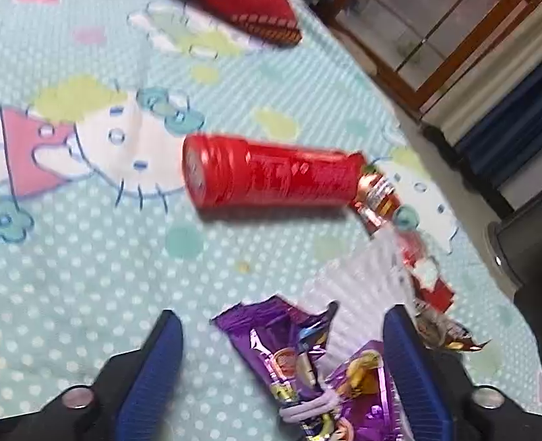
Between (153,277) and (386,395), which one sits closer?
(386,395)

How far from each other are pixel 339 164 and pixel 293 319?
10.0 centimetres

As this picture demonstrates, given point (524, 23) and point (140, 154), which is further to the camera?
point (524, 23)

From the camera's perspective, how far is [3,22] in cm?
17.5

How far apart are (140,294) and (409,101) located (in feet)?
7.272

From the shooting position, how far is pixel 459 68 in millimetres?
1916

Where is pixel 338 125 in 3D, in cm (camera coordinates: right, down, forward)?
(5.0, -7.0, 29.3)

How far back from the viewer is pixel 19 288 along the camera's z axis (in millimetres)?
113

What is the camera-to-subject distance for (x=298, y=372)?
0.128 meters

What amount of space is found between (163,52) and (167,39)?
0.020 metres

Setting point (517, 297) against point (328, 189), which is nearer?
point (328, 189)

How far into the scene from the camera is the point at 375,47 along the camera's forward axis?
220.0cm

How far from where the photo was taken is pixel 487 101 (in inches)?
65.22

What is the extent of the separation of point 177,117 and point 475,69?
6.221ft

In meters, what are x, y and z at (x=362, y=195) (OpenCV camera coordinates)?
(0.052, -0.015, 0.229)

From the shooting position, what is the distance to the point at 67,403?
72 mm

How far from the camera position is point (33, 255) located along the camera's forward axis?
0.122 m
